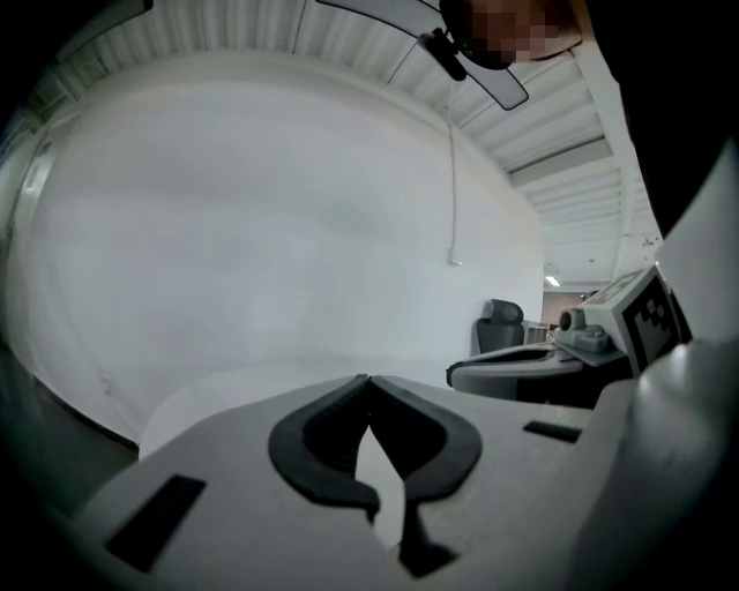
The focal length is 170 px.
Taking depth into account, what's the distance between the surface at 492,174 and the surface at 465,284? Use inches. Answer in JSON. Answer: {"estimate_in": 47.6}
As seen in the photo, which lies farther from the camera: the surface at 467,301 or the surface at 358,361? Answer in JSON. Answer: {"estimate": "surface at 467,301"}
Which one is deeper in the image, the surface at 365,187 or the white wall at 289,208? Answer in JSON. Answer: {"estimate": "surface at 365,187"}
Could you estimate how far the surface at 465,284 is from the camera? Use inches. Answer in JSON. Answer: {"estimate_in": 39.5}
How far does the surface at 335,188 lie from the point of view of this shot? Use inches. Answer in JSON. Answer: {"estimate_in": 27.1}
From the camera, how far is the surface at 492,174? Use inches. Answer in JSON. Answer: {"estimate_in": 48.7}
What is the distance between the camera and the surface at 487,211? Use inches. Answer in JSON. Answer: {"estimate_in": 45.0}
